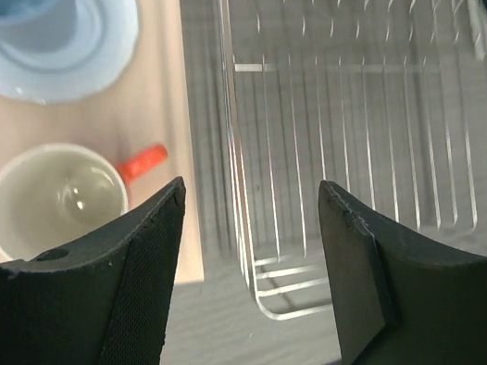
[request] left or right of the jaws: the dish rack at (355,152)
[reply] right
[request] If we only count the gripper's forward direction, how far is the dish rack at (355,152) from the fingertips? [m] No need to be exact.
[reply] around 0.18 m
